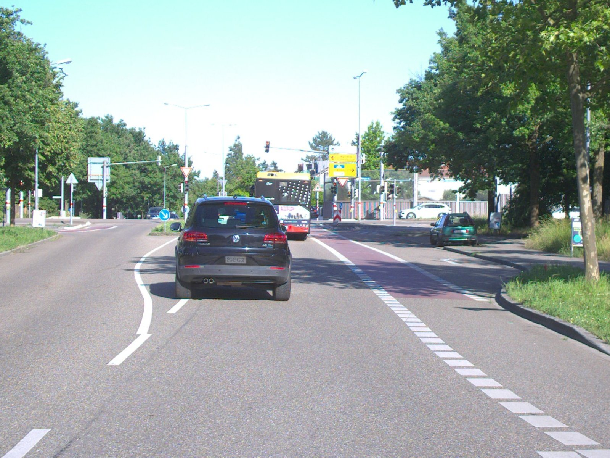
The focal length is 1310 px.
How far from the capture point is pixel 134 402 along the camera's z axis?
10.3 meters

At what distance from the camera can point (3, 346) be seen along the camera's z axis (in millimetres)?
14121

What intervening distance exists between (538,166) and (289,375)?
5816cm

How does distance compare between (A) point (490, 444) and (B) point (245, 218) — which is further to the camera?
(B) point (245, 218)

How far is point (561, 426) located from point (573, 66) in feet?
44.7

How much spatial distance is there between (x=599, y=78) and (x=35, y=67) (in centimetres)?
3013

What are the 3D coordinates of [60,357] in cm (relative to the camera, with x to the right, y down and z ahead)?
(-248, 128, 1326)

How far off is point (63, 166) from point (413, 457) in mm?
60475

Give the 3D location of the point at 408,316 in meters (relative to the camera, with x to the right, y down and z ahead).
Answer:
(1.48, 1.25, 18.64)

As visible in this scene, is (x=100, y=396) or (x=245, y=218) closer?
(x=100, y=396)

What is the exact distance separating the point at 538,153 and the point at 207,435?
5135 centimetres

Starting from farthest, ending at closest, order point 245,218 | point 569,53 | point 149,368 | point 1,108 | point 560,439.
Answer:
point 1,108
point 245,218
point 569,53
point 149,368
point 560,439

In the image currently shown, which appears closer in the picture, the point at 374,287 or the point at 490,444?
the point at 490,444

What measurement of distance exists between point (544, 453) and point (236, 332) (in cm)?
777

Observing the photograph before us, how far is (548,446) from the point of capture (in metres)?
8.76

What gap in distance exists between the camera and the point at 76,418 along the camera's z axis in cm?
945

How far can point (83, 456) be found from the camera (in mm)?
8008

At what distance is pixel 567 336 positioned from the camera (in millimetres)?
16145

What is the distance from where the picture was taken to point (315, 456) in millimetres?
8177

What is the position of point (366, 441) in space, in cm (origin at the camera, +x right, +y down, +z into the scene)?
(42, 144, 889)

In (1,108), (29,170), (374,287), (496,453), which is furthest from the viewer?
(29,170)

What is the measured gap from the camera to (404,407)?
10.5m

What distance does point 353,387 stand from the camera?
11.3m
